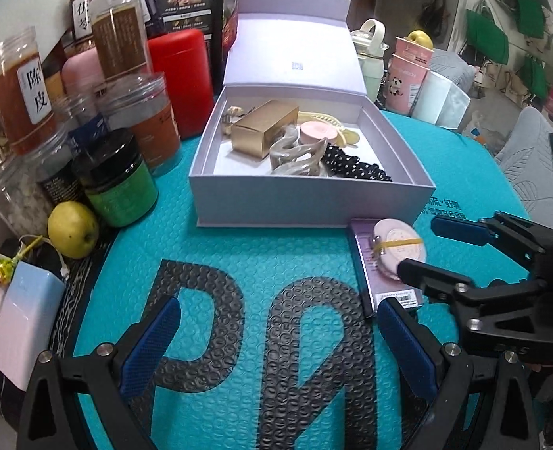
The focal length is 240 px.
Input: Verify: the yellow-green apple at (73, 229) has smaller depth from the camera than the red canister at (182, 78).
Output: yes
Input: Give the 3D distance separating the flat box at (376, 275) and the surface at (75, 265).
Output: around 27.9 centimeters
Input: Ranking the surface at (122, 345) and the flat box at (376, 275) by distance from the camera, which comes out farther?
Output: the flat box at (376, 275)
Input: distance camera the surface at (265, 339)
Output: around 15.8 centimeters
Input: What's the depth to the surface at (252, 218)?
Output: around 21.2 centimeters
Input: Which is more close to camera, the surface at (437, 260) or the surface at (96, 298)?
Output: the surface at (96, 298)
Input: Range to the surface at (75, 265)?
Output: around 17.9 centimeters
